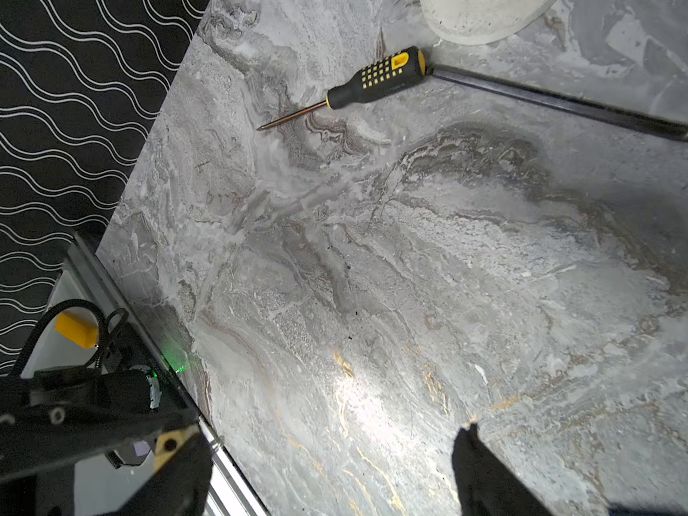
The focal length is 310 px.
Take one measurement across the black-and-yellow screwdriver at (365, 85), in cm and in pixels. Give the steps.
True size ≈ 17.9 cm
Endpoints: (267, 129), (424, 60)
Size in pixels = √((424 − 267)² + (129 − 60)²) = 171 px
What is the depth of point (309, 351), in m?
0.315
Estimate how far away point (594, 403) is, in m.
0.212
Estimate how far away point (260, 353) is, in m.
0.341
